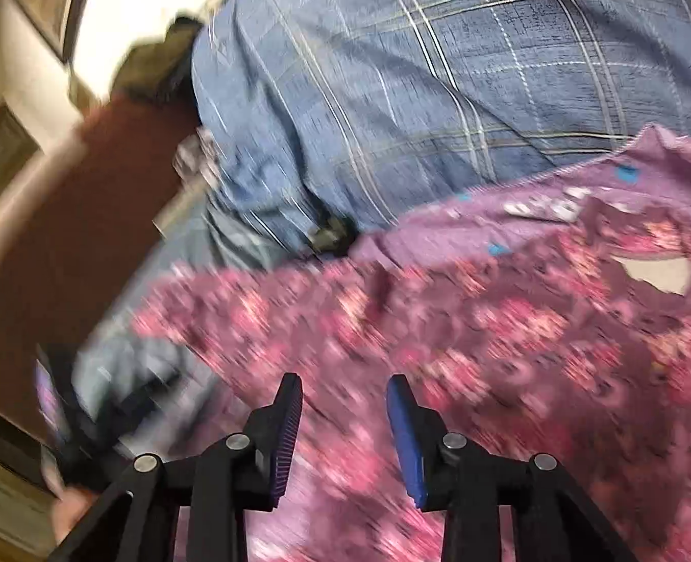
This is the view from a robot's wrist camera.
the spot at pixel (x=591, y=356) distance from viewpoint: 14.2cm.
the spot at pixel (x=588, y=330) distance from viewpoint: 15.2cm.
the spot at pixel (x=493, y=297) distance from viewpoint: 20.9cm.
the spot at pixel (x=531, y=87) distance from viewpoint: 19.9cm.
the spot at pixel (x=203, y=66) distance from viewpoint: 39.4cm.
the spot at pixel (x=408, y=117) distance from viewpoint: 28.4cm.
